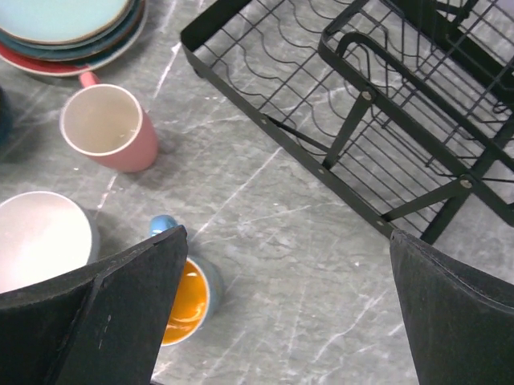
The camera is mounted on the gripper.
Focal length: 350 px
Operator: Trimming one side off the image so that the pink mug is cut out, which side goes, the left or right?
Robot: left
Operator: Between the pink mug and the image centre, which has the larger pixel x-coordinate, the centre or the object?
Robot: the centre
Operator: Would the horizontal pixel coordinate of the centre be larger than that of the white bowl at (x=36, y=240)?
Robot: yes
